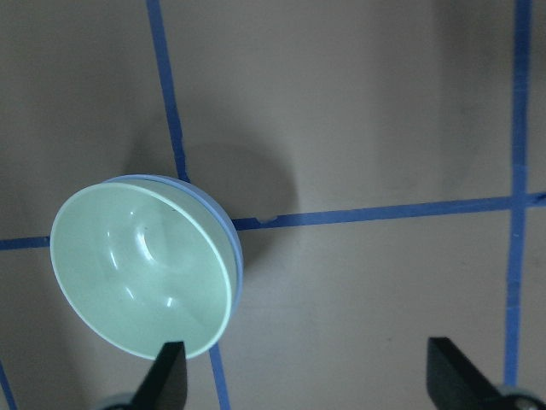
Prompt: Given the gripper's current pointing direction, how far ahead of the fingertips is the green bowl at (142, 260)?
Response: Approximately 153 mm.

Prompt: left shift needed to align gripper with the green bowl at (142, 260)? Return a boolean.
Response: True

